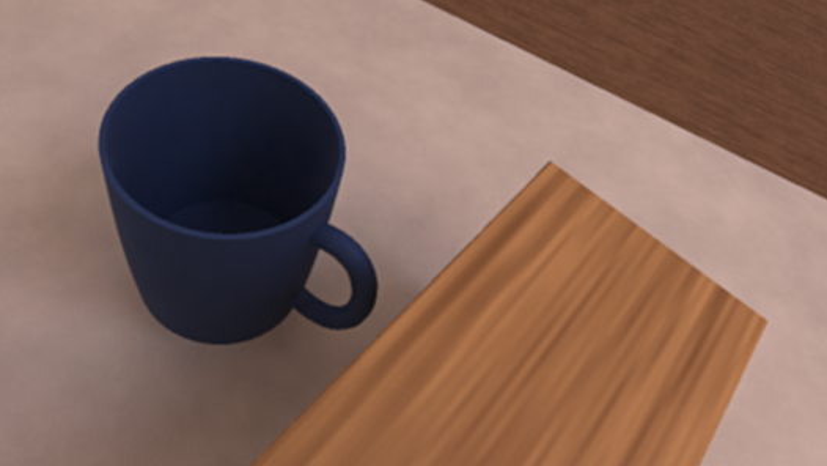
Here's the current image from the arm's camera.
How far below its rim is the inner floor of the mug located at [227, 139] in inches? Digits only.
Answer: 3.4
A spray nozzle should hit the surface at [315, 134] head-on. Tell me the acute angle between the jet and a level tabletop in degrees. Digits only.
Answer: 1
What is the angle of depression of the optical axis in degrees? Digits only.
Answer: 53
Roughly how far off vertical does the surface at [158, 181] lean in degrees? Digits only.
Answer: 4
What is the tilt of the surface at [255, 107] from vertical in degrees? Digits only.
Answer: 1
